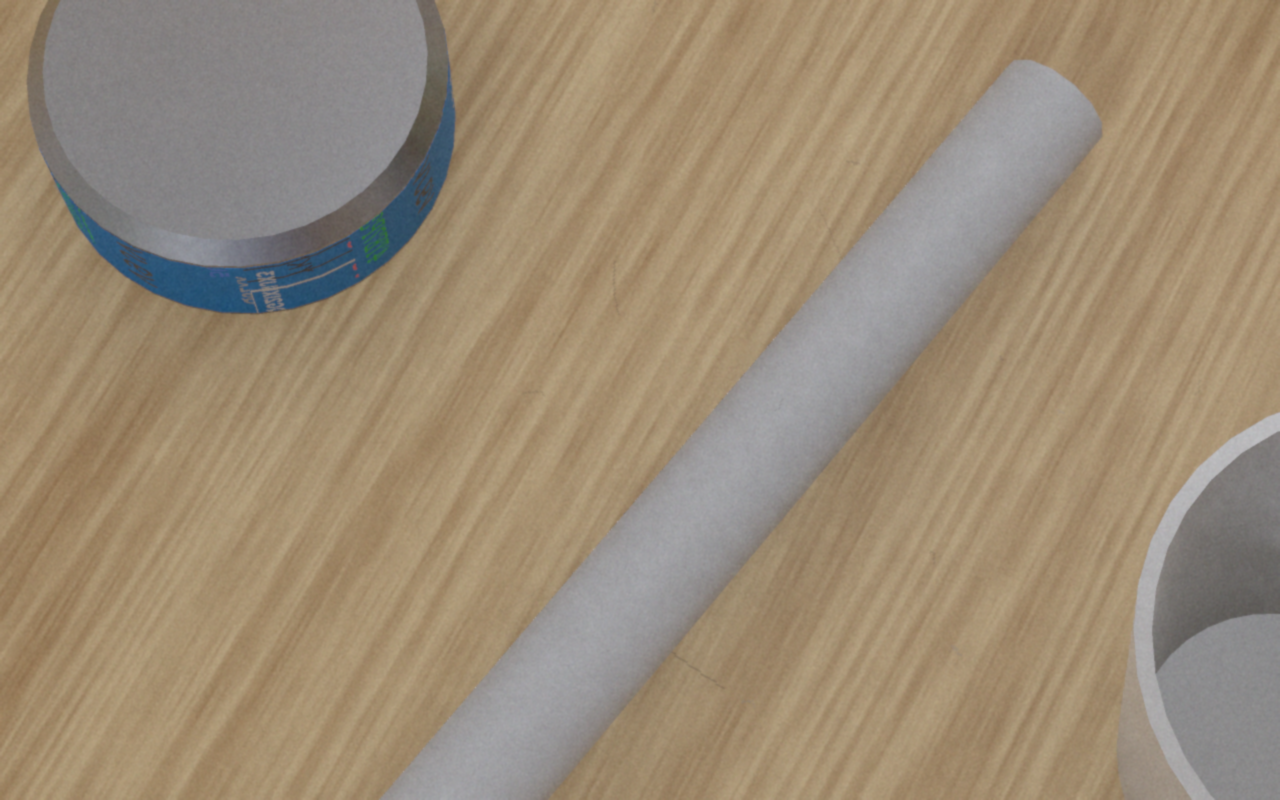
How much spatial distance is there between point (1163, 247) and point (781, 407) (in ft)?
0.319

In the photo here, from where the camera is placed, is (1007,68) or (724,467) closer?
(724,467)

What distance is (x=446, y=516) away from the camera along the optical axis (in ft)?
1.826

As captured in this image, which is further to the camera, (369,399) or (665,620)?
(369,399)

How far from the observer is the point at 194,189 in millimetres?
541

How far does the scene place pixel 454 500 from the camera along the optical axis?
0.558 metres

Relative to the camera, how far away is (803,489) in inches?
21.40

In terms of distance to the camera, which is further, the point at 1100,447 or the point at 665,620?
the point at 1100,447

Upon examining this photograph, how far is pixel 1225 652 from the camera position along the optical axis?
54.5cm

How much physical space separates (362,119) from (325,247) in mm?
27

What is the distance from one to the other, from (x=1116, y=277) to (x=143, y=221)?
0.659 feet

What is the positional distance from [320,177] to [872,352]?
4.51 inches

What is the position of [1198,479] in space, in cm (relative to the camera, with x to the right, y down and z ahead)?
(9.4, 1.3, 46.4)

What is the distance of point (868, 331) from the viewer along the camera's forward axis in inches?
21.40

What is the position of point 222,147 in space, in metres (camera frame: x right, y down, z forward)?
(-0.083, -0.050, 0.544)

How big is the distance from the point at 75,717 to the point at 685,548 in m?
0.126

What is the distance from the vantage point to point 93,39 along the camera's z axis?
551 mm

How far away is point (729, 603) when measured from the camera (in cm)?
55.1

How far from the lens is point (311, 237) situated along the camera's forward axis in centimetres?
54.0

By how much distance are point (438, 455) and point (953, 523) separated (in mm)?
106

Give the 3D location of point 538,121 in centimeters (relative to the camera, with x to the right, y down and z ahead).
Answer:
(-2.2, -5.9, 58.5)
